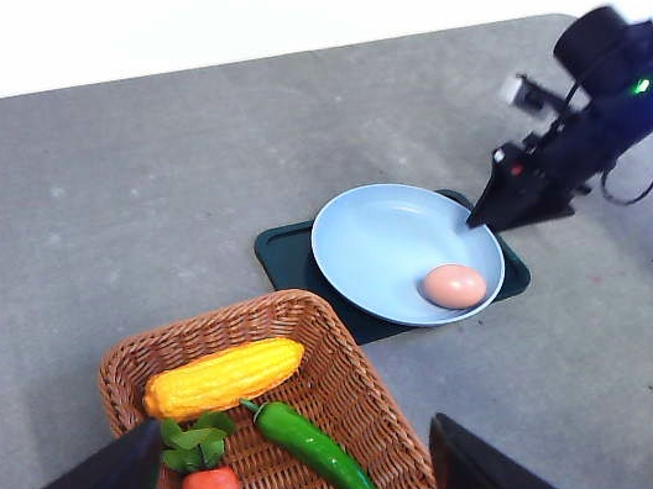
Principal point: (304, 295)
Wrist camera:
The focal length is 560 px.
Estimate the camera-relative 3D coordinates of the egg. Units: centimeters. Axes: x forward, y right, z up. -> [54.5, 14.4, 1.1]
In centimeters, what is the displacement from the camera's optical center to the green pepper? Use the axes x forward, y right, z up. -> [43.2, -1.9, -9.6]
